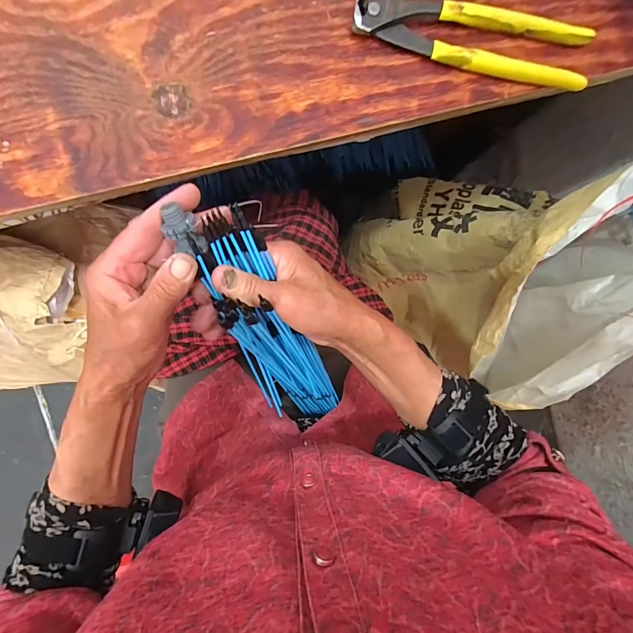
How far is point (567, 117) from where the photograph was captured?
837 millimetres

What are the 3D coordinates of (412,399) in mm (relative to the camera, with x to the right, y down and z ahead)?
(84, 73, 316)

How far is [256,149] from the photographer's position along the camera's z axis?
0.315 m

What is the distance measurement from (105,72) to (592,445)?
1.289 metres

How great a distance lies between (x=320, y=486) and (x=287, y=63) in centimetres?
35.0

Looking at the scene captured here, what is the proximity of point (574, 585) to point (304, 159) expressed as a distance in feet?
2.871

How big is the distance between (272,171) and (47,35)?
0.499 m

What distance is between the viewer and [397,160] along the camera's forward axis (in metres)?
0.883

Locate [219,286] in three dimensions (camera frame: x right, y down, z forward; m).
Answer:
(-0.071, -0.021, 0.269)

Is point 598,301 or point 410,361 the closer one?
point 410,361

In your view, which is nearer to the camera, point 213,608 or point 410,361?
point 213,608

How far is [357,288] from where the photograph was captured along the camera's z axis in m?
0.534

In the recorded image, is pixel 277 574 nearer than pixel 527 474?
Yes

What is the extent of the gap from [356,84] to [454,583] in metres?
0.368

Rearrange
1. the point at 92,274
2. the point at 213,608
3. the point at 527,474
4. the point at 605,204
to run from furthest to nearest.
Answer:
1. the point at 605,204
2. the point at 527,474
3. the point at 92,274
4. the point at 213,608

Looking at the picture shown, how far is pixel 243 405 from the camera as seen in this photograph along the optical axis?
0.494 m

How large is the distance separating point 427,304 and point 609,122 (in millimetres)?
489

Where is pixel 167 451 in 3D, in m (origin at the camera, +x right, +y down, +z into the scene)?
(-0.199, 0.181, 0.475)

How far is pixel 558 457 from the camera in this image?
31.3 cm

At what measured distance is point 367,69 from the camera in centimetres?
32.0

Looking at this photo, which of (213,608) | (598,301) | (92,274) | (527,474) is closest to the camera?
(213,608)

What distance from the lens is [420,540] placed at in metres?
0.229

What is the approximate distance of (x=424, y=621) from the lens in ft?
0.560
